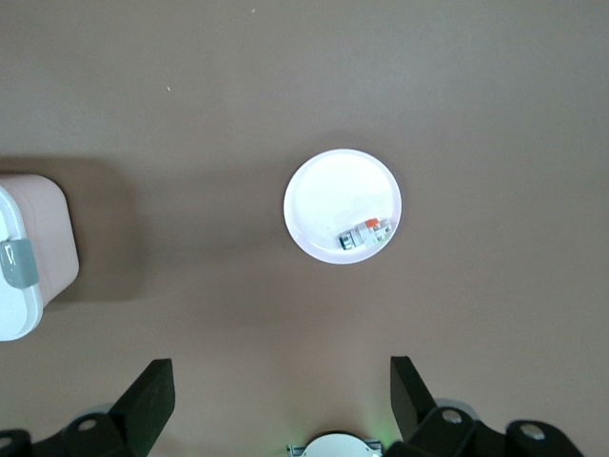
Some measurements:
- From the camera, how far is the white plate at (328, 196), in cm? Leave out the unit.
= 58.9
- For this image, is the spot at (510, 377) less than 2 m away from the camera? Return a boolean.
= True
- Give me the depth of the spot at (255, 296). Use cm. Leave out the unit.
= 64.8
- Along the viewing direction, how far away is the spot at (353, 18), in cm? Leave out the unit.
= 51.8
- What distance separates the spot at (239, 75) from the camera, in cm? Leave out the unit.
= 54.5
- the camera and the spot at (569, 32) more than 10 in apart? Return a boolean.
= True
